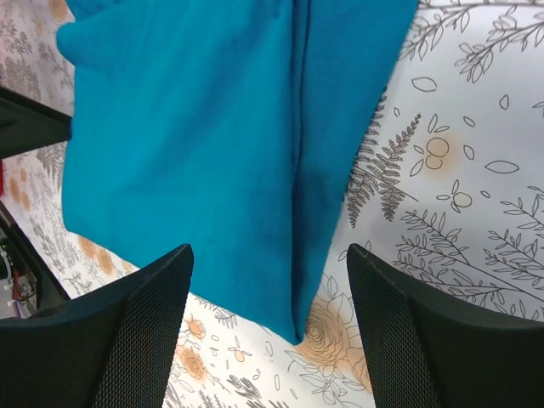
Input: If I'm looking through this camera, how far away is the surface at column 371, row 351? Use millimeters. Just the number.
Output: 114
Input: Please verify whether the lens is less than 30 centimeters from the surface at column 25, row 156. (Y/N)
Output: N
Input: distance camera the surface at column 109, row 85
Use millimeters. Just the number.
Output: 243
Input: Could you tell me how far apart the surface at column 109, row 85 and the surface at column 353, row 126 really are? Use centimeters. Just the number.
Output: 18.7
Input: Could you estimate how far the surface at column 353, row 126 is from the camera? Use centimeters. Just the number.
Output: 15.5
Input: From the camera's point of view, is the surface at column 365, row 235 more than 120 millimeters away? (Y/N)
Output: Y
